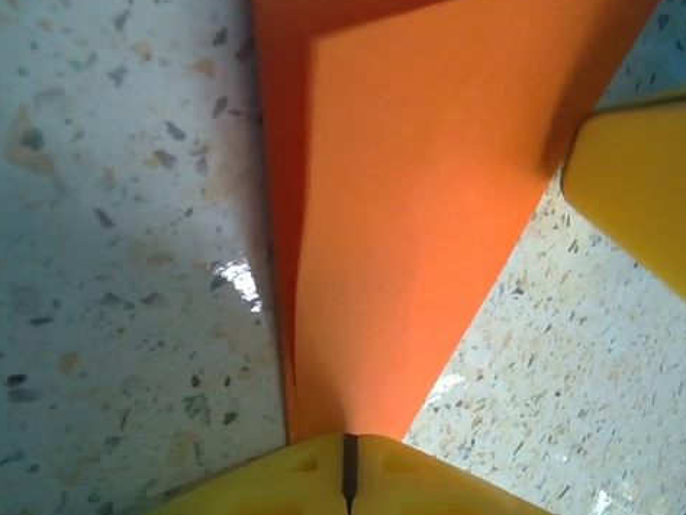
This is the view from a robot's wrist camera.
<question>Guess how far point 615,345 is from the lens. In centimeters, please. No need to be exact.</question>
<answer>16 centimeters, roughly.</answer>
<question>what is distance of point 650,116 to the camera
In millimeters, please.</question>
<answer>Its depth is about 83 millimeters.</answer>
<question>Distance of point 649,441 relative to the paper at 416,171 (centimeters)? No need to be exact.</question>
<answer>I get 18 centimeters.</answer>
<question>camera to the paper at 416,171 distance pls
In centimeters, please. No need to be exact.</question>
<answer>Depth: 8 centimeters.</answer>
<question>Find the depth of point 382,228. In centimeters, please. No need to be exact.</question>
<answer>Point 382,228 sits about 8 centimeters away.</answer>
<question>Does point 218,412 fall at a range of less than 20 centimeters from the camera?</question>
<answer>Yes</answer>
